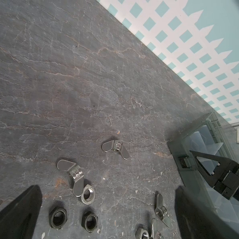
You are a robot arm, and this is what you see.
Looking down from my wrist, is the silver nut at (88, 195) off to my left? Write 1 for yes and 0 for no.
1

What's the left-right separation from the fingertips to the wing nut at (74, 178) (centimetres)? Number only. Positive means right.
-4.4

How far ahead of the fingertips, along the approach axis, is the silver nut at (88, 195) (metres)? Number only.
0.077

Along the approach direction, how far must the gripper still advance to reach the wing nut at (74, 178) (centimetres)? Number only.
7.8

